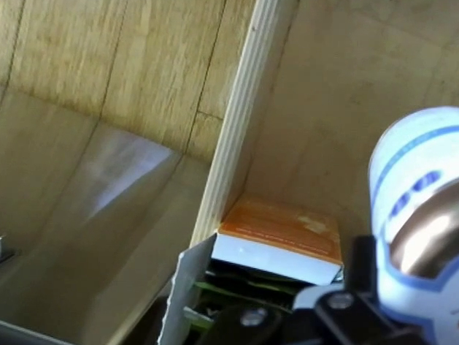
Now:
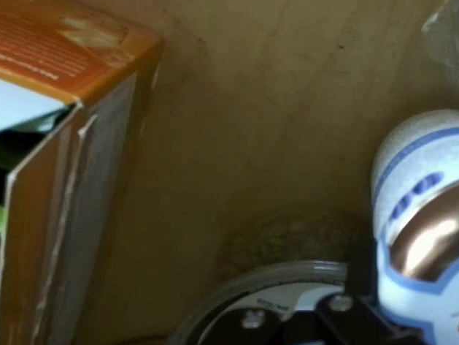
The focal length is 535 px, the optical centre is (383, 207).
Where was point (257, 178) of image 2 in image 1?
hidden
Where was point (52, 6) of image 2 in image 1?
[287, 210]
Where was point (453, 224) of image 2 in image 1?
moved
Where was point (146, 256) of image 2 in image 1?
out of view
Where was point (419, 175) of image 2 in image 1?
moved
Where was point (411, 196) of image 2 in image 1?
moved
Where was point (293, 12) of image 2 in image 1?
hidden
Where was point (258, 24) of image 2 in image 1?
hidden
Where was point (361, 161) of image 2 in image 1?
hidden
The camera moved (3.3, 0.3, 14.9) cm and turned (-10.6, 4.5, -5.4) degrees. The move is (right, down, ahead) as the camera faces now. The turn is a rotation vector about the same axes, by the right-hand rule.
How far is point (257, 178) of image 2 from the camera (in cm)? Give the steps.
Same point in image 1: hidden, so can't triangulate
Depth ≈ 26.2 cm
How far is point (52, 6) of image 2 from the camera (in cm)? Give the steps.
Same point in image 1: (287, 210)
Lens distortion: small
With the camera's turn undone = (287, 210) rotated by (10.6, -4.5, 5.4) degrees = (246, 98)
Disparity in x = 246 - 52 = 194 px
Pixels from centre = 246 - 383 = -137 px
Depth = (focal length * move right - pixels from centre * move ahead) / disparity = (535 * 3.3 - (-137) * 14.9) / 194 = (1765.5 - (-2041.3)) / 194 = 3806.8 / 194 = 19.6 cm
